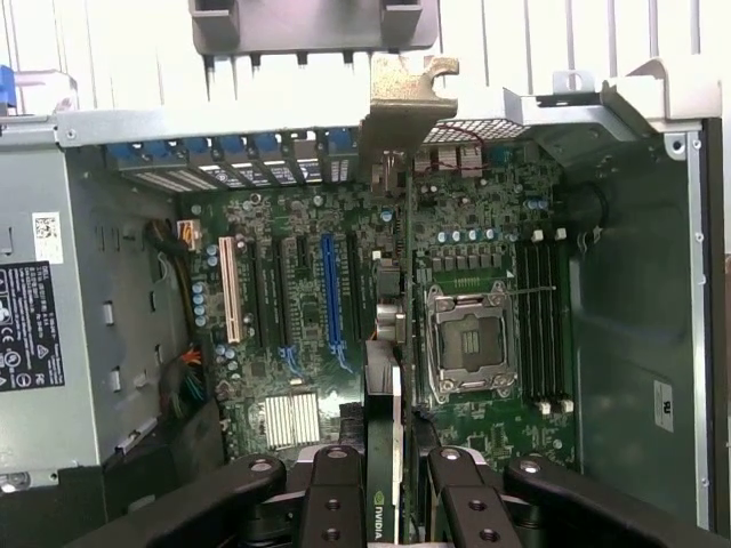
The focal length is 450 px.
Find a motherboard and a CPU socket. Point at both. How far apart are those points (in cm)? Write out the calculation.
Motherboard: pixel (295, 265), depth ≈ 37.5 cm
CPU socket: pixel (471, 351), depth ≈ 38.6 cm
Gap in the image plane ≈ 16.6 cm
Depth gap = 38.6 − 37.5 = 1.1 cm
Straight-line distance = √(gap in the image plane² + depth gap²) = √(16.6² + 1.1²) = 16.6 cm
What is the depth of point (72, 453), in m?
0.230
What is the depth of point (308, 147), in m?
0.266
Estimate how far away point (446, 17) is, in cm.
39.1
